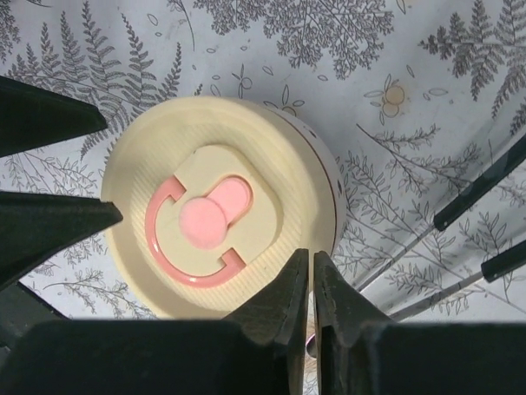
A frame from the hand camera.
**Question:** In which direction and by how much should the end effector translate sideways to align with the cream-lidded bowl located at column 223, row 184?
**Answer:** Probably 3.8 cm left.

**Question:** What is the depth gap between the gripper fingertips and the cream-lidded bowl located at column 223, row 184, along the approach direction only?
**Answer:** The cream-lidded bowl located at column 223, row 184 is 3.3 cm ahead.

